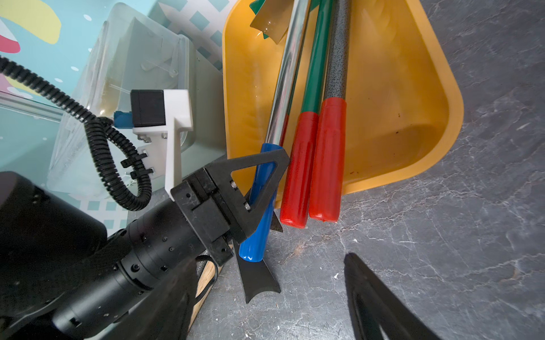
Please give distance of the small hoe at (x=283, y=85) from the yellow box at (x=412, y=88).
(1) 52.3 cm (2) 27.4 cm (3) 14.4 cm
-> 3
What's the range from the camera to the small hoe at (x=283, y=85)?
(1) 10.1 cm (2) 43.5 cm (3) 21.0 cm
-> 3
What's the range from the camera to the yellow box at (x=412, y=88)?
(1) 10.1 cm (2) 14.6 cm (3) 30.6 cm (4) 21.1 cm
-> 4
which is deeper the spot at (x=485, y=214) or the spot at (x=229, y=40)
(1) the spot at (x=485, y=214) (2) the spot at (x=229, y=40)
-> 2
Camera distance of the spot at (x=87, y=34)?
(1) 40.8 cm (2) 8.6 cm (3) 89.0 cm (4) 18.7 cm
-> 1
